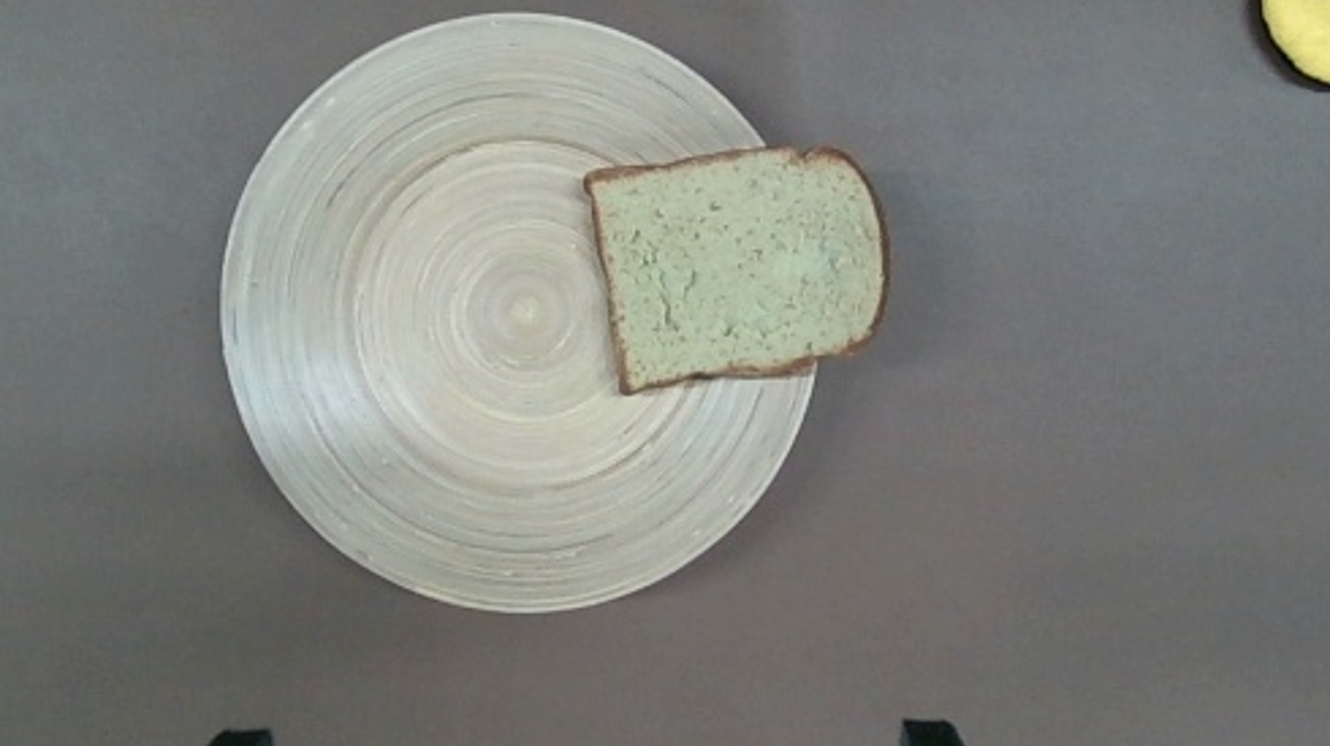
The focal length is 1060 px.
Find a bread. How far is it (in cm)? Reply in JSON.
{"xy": [745, 256], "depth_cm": 51.7}
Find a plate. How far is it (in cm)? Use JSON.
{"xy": [438, 416], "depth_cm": 56.3}
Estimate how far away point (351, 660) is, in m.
0.587
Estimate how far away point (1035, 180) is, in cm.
56.5
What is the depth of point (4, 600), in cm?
58.0
